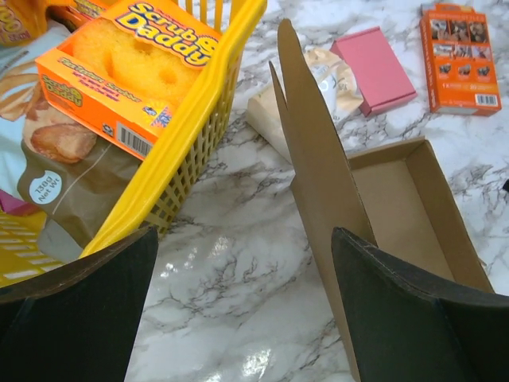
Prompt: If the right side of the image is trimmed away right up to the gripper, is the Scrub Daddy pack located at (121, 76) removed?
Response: No.

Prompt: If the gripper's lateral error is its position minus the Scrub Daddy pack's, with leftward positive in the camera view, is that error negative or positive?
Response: Negative.

